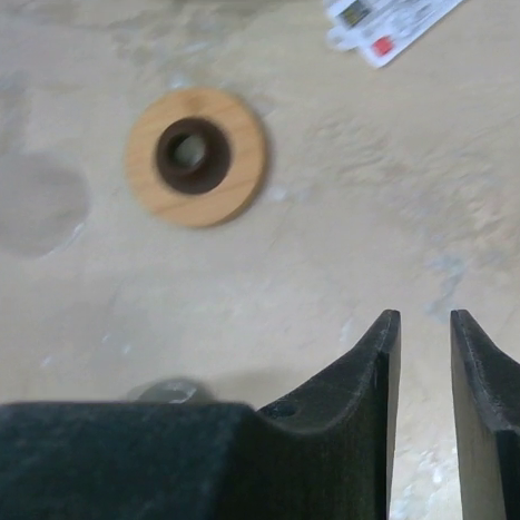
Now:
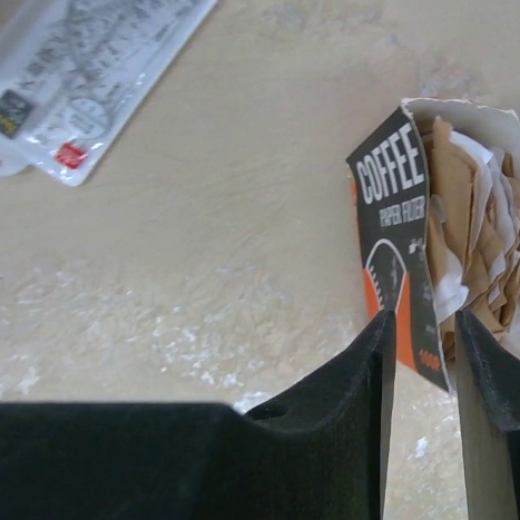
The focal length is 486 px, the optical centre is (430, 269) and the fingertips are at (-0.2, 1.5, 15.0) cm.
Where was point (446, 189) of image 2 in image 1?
out of view
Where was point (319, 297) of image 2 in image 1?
out of view
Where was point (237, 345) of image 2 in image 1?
[450, 213]
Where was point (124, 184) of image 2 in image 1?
[409, 73]
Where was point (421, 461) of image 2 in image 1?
out of view
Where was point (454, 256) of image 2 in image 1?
out of view
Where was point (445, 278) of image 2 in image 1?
out of view
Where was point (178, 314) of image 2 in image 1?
[415, 176]
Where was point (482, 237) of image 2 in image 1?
out of view
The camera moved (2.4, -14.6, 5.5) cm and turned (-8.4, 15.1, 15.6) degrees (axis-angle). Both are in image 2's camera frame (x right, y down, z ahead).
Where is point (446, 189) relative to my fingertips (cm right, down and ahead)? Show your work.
Match in image 1: out of view, so can't triangulate
Depth ≈ 21.3 cm
Right of the camera = (x - centre x) × depth / focal length = (446 - 430) × 21.3 / 486 = 0.7 cm
Down from the camera = (y - centre y) × depth / focal length = (189 - 269) × 21.3 / 486 = -3.5 cm
Offset = (right, down, depth) - fingertips = (0.7, -3.5, 21.3) - (-0.2, 1.5, 15.0) = (0.9, -5.0, 6.3) cm
If I closed now, would that point be between the fingertips? no
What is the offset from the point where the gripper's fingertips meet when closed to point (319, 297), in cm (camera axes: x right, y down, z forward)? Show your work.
Match in image 1: out of view, so can't triangulate
Depth ≈ 33.8 cm
Right of the camera = (x - centre x) × depth / focal length = (319 - 430) × 33.8 / 486 = -7.7 cm
Down from the camera = (y - centre y) × depth / focal length = (297 - 269) × 33.8 / 486 = 1.9 cm
Offset = (right, down, depth) - fingertips = (-7.7, 1.9, 33.8) - (-0.2, 1.5, 15.0) = (-7.5, 0.4, 18.8) cm
If I closed now, would that point be between the fingertips? no
